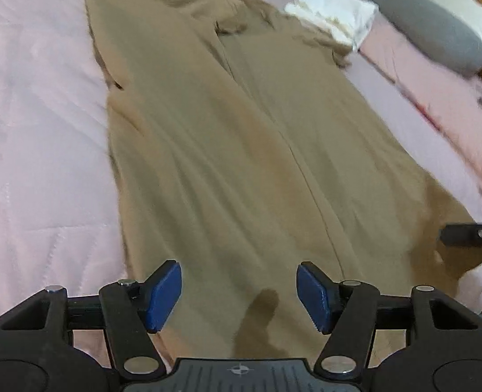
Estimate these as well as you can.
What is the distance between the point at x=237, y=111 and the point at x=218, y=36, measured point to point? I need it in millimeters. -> 157
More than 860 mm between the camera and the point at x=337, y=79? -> no
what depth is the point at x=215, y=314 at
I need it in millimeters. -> 159
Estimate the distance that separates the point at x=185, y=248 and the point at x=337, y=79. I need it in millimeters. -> 332
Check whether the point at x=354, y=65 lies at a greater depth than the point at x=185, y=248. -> yes
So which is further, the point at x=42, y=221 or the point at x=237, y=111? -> point at x=237, y=111
